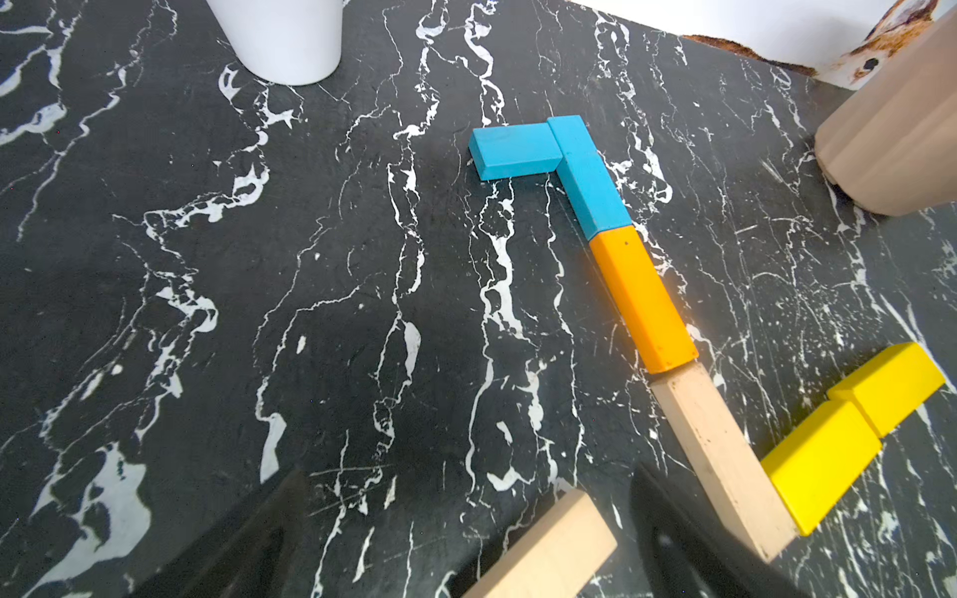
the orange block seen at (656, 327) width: 3.1 cm
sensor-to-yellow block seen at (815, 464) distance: 18.5 cm
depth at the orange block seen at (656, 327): 19.6 cm
